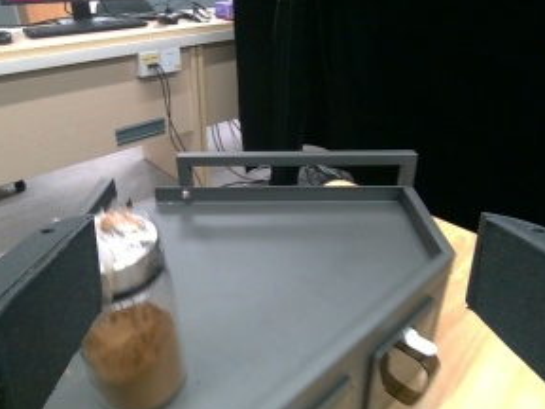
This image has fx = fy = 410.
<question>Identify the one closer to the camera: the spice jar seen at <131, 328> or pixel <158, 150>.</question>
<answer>The spice jar seen at <131, 328></answer>
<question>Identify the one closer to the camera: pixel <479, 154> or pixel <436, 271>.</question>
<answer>Pixel <436, 271></answer>
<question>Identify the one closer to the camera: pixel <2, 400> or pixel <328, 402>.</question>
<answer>Pixel <2, 400></answer>
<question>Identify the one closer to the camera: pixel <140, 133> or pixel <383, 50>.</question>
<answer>Pixel <383, 50></answer>
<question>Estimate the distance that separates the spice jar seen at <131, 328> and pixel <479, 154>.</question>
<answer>40 inches</answer>
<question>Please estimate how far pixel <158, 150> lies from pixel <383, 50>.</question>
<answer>56 inches</answer>
